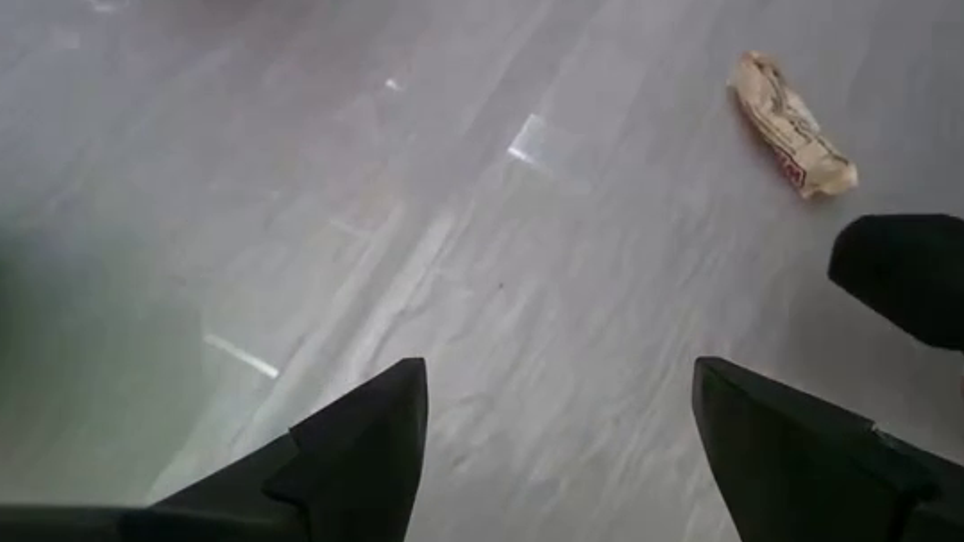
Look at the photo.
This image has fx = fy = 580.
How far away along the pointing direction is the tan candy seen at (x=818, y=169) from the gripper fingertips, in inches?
~6.6 inches
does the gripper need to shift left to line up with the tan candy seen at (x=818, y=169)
Nope
